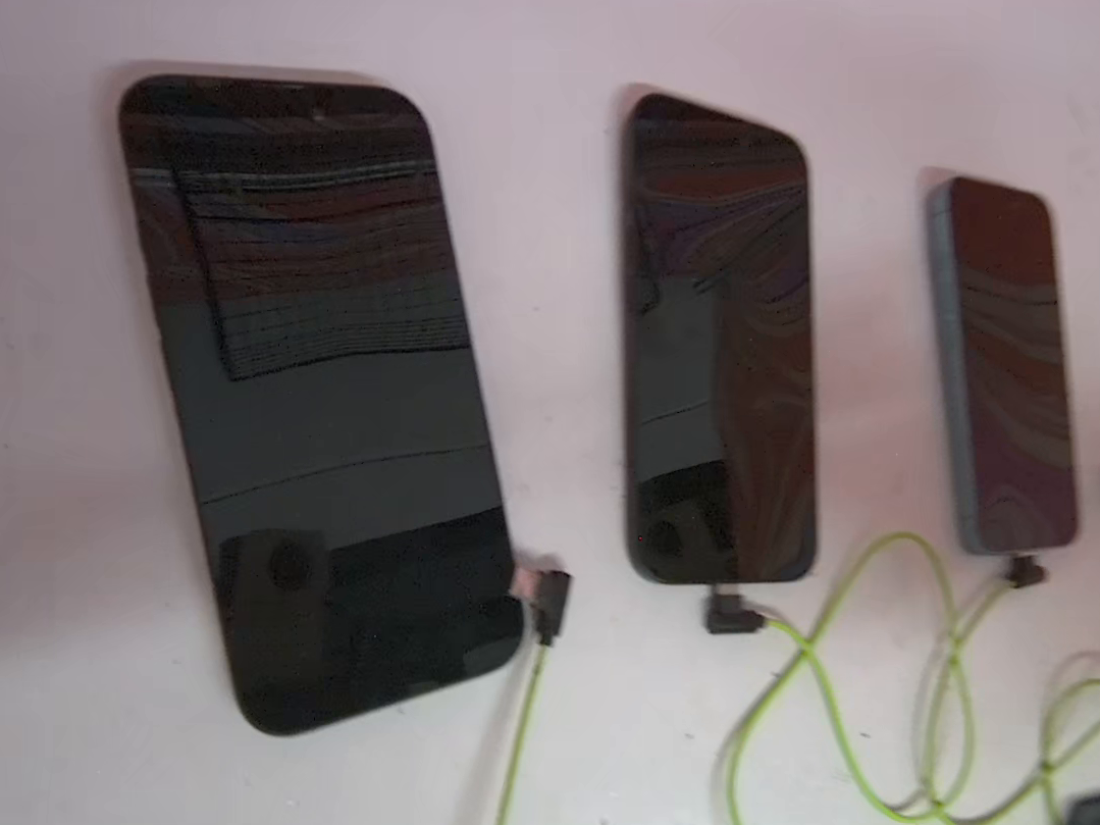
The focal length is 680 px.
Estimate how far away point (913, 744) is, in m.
0.257
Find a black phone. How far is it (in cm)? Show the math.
Location: (993, 255)
Endpoints: (985, 182), (1023, 551)
Size in the image = √((1023 − 985)² + (551 − 182)²) = 371 px
True size ≈ 14.8 cm
Distance from the camera = focal length × true size ÷ size in the image = 680 × 14.8 ÷ 371 = 27.1 cm
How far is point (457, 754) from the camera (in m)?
0.183
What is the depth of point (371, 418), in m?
0.175
